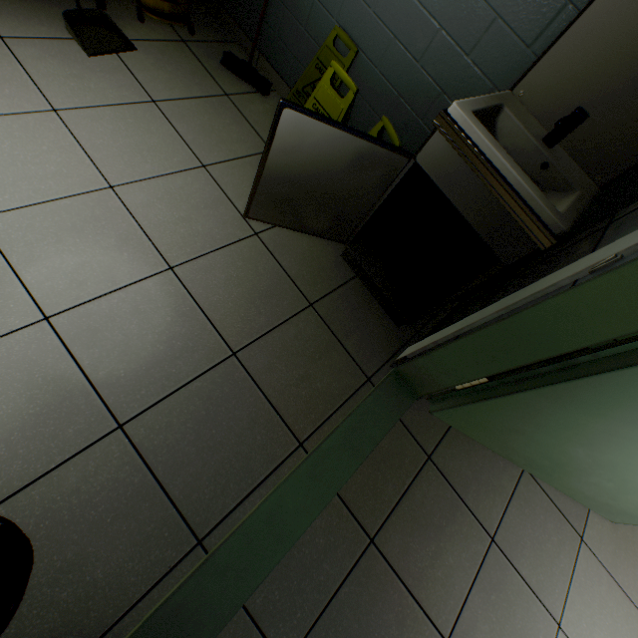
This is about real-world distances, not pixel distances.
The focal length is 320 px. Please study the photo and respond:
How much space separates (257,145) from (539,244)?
1734 millimetres

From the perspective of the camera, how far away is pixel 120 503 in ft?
3.55

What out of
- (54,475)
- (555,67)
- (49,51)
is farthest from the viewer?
(49,51)

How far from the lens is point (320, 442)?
142 cm

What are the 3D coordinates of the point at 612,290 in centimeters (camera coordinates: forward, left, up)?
(93, -85, 8)

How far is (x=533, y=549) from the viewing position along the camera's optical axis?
66.2 inches

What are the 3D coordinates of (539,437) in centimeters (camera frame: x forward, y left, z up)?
(149, -103, -55)

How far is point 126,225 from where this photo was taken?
148cm

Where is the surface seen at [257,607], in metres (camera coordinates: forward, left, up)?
(1.12, 0.22, -1.01)

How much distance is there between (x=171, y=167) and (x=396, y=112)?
1.32 m

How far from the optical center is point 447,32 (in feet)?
5.03

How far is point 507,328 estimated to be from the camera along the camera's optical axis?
1.20 m

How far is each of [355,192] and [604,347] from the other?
1136 millimetres

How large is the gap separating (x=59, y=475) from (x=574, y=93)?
7.92ft

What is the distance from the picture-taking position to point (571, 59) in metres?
1.28

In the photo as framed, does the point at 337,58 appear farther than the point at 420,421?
Yes

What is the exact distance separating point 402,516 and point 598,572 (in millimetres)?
1343

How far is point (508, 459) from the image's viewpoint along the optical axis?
1799 millimetres

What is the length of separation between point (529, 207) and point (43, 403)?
181 cm

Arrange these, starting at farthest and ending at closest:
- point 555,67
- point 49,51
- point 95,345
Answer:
1. point 49,51
2. point 555,67
3. point 95,345

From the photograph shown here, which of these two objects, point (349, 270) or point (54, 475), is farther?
point (349, 270)

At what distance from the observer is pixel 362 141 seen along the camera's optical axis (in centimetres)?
128

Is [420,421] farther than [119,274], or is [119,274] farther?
[420,421]
